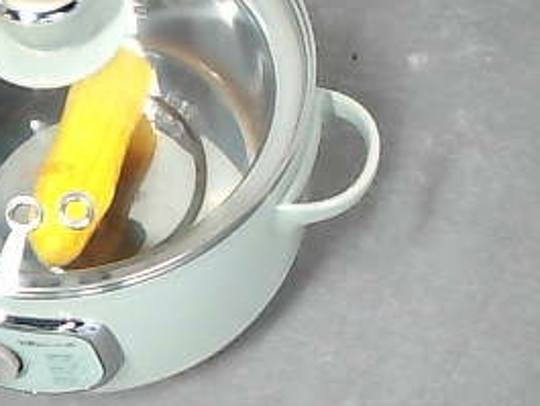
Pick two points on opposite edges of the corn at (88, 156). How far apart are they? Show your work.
Real size ~ 3.8 cm
Opposite edges: (53, 144), (123, 168)
Size in the image = sqrt((123 - 53)**2 + (168 - 144)**2) = 74 px
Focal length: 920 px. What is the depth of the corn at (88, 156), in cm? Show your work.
Distance from the camera = focal length * real size / size in the image = 920 * 3.8 / 74 = 47.2 cm
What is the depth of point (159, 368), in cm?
46.7
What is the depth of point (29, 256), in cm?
45.5
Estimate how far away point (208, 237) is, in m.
0.39
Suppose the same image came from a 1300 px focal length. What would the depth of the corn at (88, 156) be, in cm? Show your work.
Distance from the camera = focal length * real size / size in the image = 1300 * 3.8 / 74 = 66.8 cm
